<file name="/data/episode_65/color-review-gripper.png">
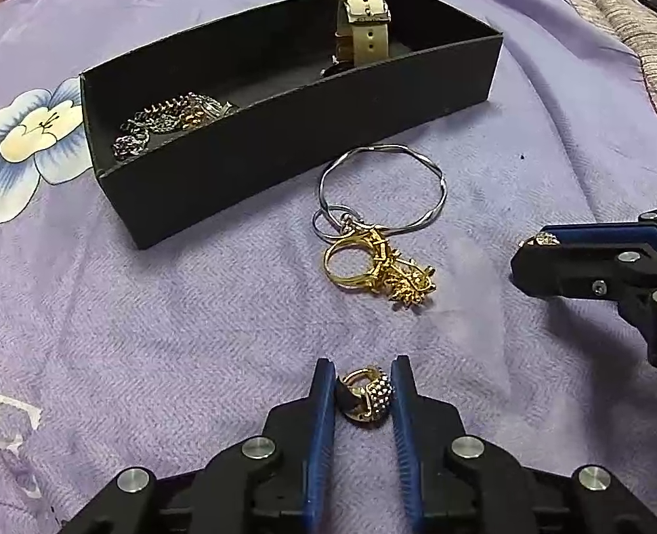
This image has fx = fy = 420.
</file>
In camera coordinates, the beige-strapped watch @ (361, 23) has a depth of 16.1 centimeters.
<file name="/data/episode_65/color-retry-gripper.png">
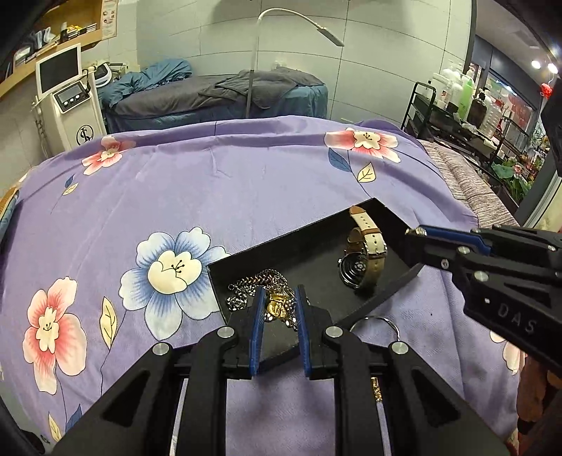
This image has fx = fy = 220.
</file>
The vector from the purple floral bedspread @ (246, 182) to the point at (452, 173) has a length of 44.5 centimeters.
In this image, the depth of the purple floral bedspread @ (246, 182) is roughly 31.4 centimeters.
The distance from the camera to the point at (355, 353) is 6.4 centimeters.
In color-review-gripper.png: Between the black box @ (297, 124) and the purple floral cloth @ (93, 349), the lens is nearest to the purple floral cloth.
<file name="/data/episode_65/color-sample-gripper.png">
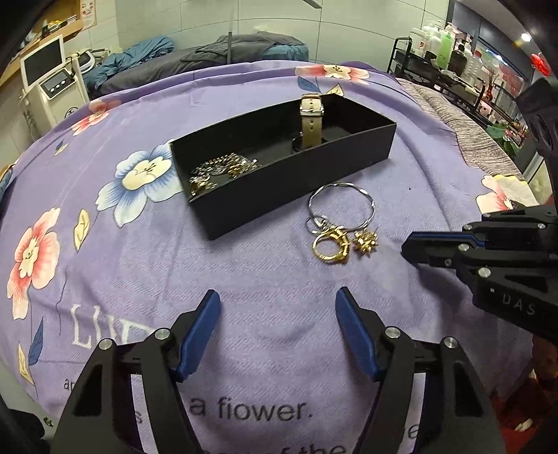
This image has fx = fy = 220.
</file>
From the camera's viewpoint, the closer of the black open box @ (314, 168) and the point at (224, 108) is the black open box @ (314, 168).
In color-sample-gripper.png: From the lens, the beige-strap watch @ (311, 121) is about 15.8 centimeters away.
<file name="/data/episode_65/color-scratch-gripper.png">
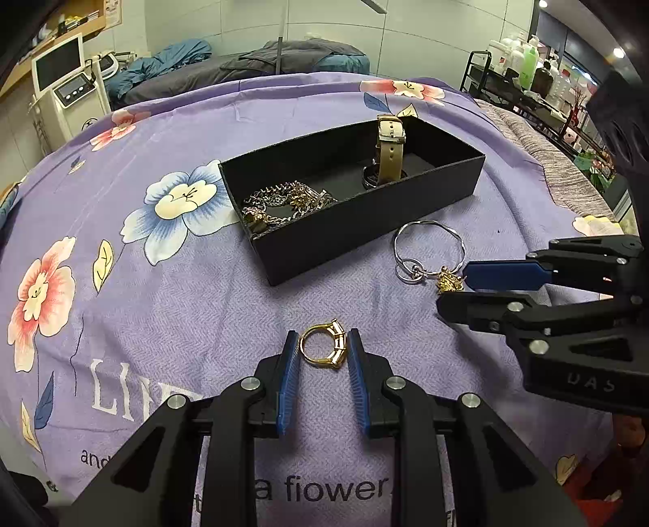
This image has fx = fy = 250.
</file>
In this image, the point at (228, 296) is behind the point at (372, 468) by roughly 5.3 centimeters.
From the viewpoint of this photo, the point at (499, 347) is 11.3 centimeters away.
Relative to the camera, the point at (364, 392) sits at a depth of 7.6 centimeters.
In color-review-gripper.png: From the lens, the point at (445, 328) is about 13.4 centimeters away.
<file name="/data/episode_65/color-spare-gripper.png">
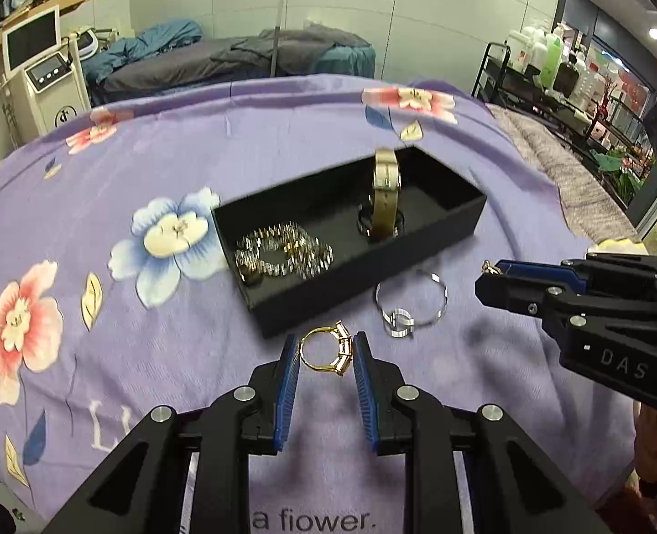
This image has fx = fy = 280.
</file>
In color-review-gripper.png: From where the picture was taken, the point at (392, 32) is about 24.1 centimeters away.
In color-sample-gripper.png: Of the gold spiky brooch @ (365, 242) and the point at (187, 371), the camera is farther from the gold spiky brooch @ (365, 242).
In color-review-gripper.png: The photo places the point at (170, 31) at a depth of 26.1 centimeters.
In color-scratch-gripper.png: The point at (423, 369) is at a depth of 11.2 centimeters.
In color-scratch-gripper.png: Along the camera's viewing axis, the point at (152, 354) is 11.2 centimeters out.
